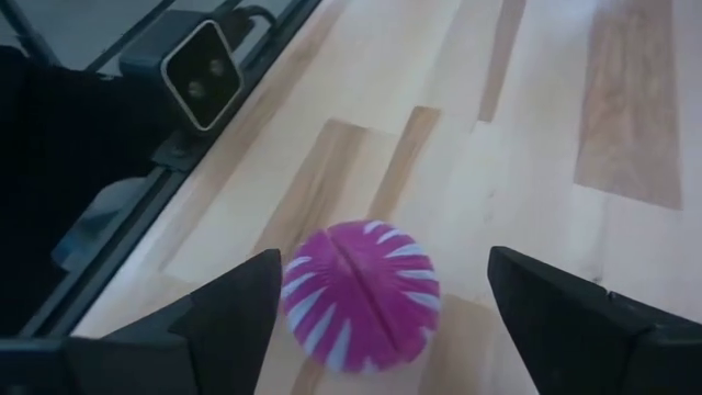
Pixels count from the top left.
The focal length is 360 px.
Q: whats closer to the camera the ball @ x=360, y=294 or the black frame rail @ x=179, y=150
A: The ball
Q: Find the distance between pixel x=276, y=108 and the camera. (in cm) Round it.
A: About 21 centimetres
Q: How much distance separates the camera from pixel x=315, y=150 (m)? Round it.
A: About 0.19 metres
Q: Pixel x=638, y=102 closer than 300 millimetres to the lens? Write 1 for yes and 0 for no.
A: 1
